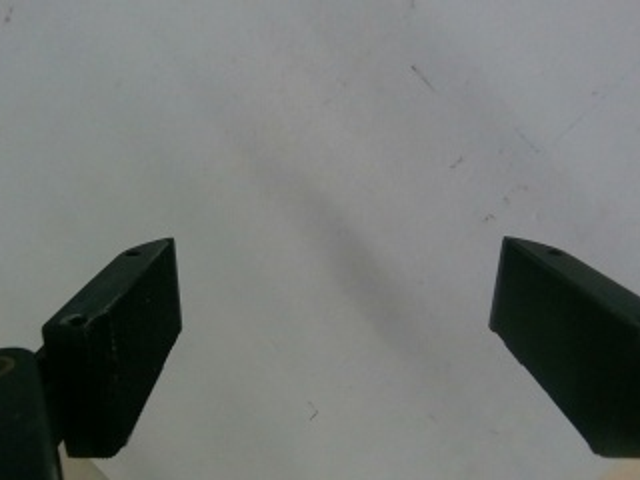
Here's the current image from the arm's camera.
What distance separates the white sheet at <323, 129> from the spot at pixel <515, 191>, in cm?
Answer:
8.6
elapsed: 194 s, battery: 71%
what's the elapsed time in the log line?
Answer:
194 s
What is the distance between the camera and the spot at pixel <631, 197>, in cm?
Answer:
18.7
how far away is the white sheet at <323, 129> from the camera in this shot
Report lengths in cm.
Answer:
19.2
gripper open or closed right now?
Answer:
Open
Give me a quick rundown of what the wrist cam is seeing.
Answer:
The view is mostly a plain white or light grey surface with scattered dark scuffs and small marks. Two black gripper fingers come in from the left and right edges, and a soft shadow runs diagonally across the middle. There's no object between the fingers.
